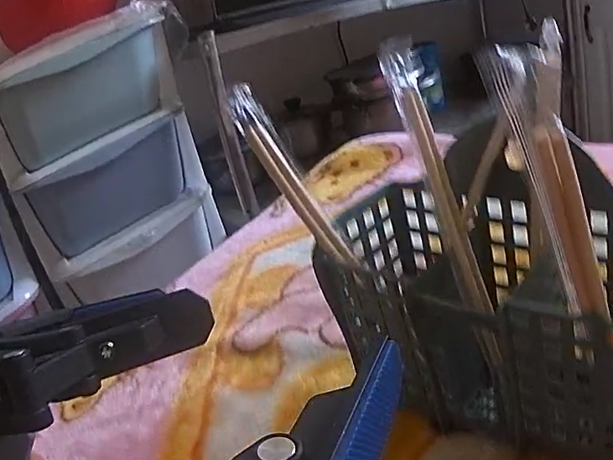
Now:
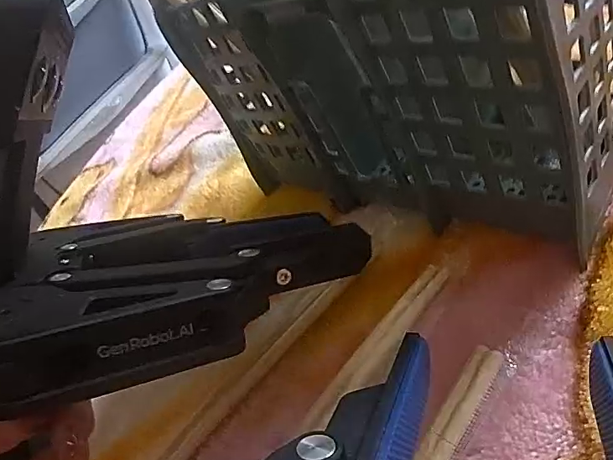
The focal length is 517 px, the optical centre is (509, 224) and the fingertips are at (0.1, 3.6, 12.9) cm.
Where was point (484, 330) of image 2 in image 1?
out of view
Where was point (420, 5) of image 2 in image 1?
[560, 342]
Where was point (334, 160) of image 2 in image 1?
[447, 400]
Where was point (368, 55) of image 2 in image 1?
[510, 356]
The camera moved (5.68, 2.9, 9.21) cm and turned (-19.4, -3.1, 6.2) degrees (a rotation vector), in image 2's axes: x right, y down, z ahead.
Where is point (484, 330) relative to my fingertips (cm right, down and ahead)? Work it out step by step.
Match in image 1: out of view, so can't triangulate
Depth ≈ 16.0 cm
Right of the camera = (x - centre x) * depth / focal length = (484 - 509) * 16.0 / 517 = -0.8 cm
Down from the camera = (y - centre y) * depth / focal length = (330 - 224) * 16.0 / 517 = 3.3 cm
Offset = (right, down, depth) - fingertips = (-0.8, 3.3, 16.0) - (0.1, 3.6, 12.9) = (-0.9, -0.3, 3.1) cm
Between the fingers? no
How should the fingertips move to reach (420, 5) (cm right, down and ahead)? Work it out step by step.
Match in image 1: (560, 342)
Lens distortion: large, but it has little effect on this depth
Without the rotation = (560, 342) rotated by (19.4, 3.1, -6.2) degrees = (590, 158)
Shift in x = 590 - 420 = 170 px
Pixels from centre = 590 - 509 = 81 px
Depth = (focal length * move right - pixels from centre * move ahead) / shift = (517 * 5.68 - 81 * 9.21) / 170 = (2936.56 - 746.01) / 170 = 2190.55 / 170 = 12.9 cm
Right of the camera ≈ -2.4 cm
Down from the camera ≈ -5.9 cm
Offset = (right, down, depth) - fingertips = (-2.4, -5.9, 12.9) - (0.1, 3.6, 12.9) = (-2.5, -9.5, 0.0) cm
Between the fingers? no
